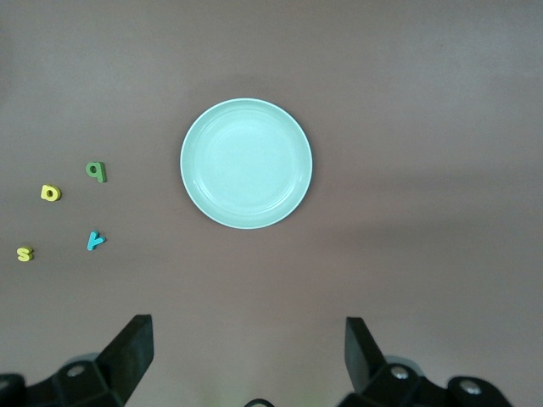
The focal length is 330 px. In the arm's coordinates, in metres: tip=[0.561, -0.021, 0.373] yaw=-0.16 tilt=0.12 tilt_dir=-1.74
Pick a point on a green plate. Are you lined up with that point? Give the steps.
Green plate: pixel (246, 164)
Spot straight below the gripper: (264, 187)
Gap right in the picture: about -0.028 m
Gap up in the picture: about 0.037 m
Picture right, in the arm's axes = (cos(yaw), sin(yaw)) = (cos(-0.16), sin(-0.16)) = (0.987, -0.159)
Picture up, in the arm's axes = (-sin(yaw), cos(yaw)) = (0.159, 0.987)
Move = gap right * picture right + gap up * picture up = -0.028 * (0.987, -0.159) + 0.037 * (0.159, 0.987) = (-0.022, 0.041) m
New position = tip + move = (0.561, -0.021) + (-0.022, 0.041) = (0.539, 0.020) m
Distance to move = sqrt((-0.022)^2 + 0.041^2) = 0.047 m
Lined up (within 0.02 m)? 0.047 >= 0.02, so no
